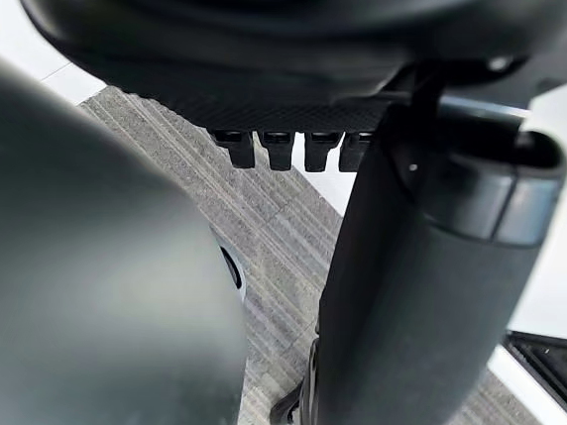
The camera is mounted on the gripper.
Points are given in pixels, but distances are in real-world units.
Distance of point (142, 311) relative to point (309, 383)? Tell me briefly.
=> 49mm
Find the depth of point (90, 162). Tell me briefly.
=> Maybe 95mm.
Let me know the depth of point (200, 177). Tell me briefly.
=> I'd say 652mm.
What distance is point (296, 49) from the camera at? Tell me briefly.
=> Roughly 44mm.
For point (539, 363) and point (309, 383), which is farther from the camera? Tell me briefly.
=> Point (539, 363) is farther.
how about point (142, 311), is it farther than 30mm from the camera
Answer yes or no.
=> Yes.
